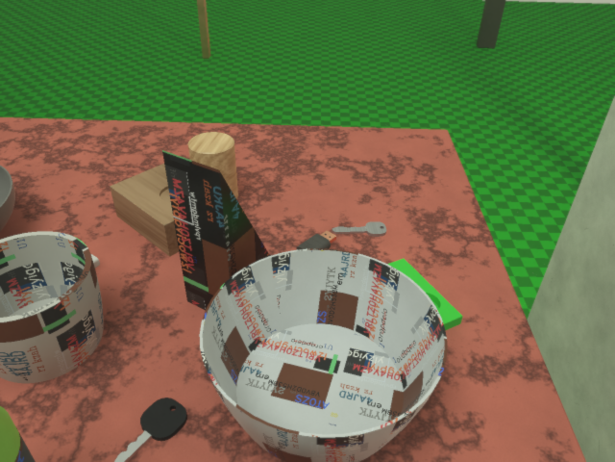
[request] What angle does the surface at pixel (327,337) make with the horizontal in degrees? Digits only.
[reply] 0
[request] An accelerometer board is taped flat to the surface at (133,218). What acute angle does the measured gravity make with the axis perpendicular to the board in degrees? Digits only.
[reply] 90
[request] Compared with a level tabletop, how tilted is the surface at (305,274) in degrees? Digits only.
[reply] 76
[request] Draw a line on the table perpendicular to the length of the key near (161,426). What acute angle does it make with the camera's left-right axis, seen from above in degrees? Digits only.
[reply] 34
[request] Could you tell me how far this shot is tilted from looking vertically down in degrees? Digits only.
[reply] 53
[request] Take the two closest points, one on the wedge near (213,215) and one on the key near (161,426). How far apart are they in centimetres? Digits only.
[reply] 7.7
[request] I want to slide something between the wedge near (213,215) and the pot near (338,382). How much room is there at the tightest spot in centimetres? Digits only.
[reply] 1.2
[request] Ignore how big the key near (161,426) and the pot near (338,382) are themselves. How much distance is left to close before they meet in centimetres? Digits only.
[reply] 2.9
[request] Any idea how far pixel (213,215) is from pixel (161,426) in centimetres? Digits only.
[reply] 13.7
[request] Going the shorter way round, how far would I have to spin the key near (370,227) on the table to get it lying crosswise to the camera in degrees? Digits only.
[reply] 5
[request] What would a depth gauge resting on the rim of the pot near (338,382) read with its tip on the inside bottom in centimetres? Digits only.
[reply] 5.9
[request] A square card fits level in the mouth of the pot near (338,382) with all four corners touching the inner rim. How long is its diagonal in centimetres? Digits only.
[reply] 14.6
